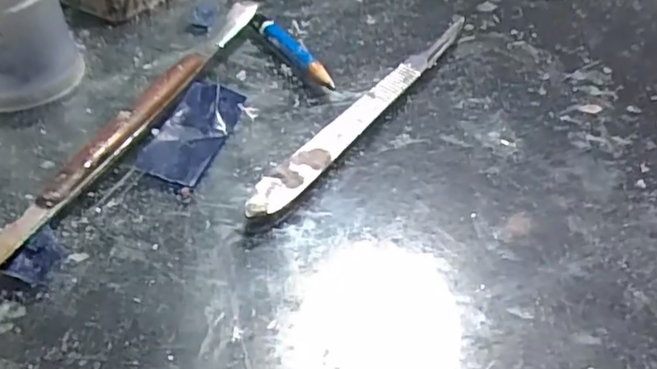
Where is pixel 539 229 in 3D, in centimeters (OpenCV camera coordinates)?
(6.1, 1.3, 18.1)

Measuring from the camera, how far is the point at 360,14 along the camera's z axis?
276mm

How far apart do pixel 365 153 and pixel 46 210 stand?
0.097m

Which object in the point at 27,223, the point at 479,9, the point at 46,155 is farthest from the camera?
the point at 479,9

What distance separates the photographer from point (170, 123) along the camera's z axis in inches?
8.15

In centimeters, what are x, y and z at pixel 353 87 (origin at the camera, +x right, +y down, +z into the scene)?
(0.9, -3.6, 23.2)

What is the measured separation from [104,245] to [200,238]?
2.7 centimetres

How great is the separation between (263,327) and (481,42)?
16.1 cm

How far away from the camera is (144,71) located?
0.238 m

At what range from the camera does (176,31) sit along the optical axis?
26.2 centimetres

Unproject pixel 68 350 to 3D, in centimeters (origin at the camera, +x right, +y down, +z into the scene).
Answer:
(-6.2, 4.0, 14.7)

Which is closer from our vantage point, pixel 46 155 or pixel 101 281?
pixel 101 281

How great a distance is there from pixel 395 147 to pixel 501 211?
4.0cm

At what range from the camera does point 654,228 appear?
18.2 centimetres

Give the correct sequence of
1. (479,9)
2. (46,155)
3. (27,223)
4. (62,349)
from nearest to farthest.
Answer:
(62,349), (27,223), (46,155), (479,9)

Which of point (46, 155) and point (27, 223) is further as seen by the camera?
point (46, 155)

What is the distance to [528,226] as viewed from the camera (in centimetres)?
18.2

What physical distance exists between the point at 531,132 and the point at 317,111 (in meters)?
0.074

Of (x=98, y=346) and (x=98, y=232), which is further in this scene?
(x=98, y=232)

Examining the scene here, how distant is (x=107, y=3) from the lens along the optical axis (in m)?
0.264

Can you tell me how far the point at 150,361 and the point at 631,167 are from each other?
0.155 meters

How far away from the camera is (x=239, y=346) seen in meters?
0.148

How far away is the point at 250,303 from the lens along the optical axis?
159 mm
